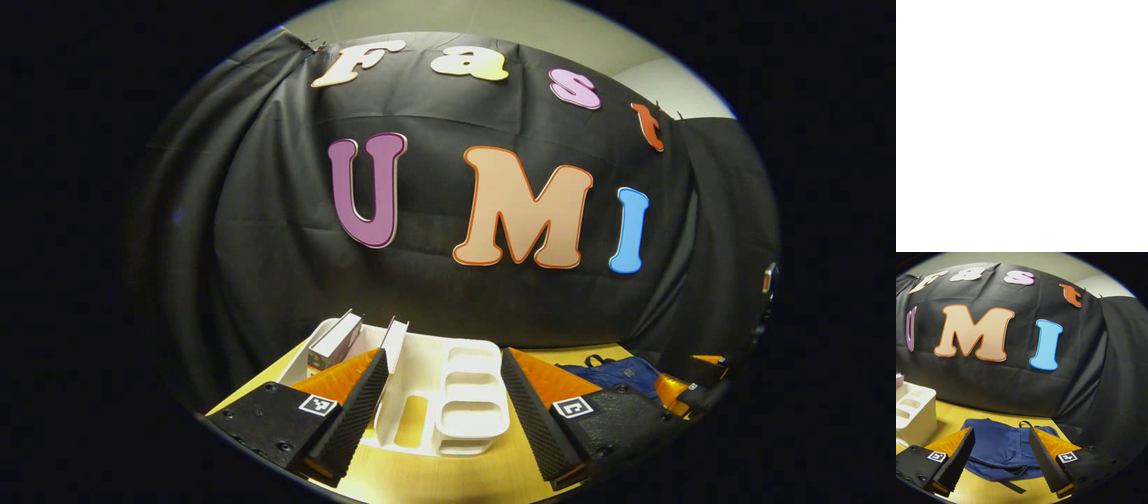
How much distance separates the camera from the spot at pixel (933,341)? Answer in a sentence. The estimated depth of the spot at pixel (933,341) from the camera is 0.414 m.
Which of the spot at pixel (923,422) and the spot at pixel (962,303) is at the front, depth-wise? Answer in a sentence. Checking the spot at pixel (923,422) against the spot at pixel (962,303), the one with less depth is the spot at pixel (923,422).
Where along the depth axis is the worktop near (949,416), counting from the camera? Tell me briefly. The worktop near (949,416) sits 0.422 m from the camera.
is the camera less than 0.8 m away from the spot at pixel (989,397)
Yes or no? Yes.
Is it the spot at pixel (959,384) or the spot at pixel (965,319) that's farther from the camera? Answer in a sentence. Between the spot at pixel (959,384) and the spot at pixel (965,319), the one lying at greater depth is the spot at pixel (959,384).
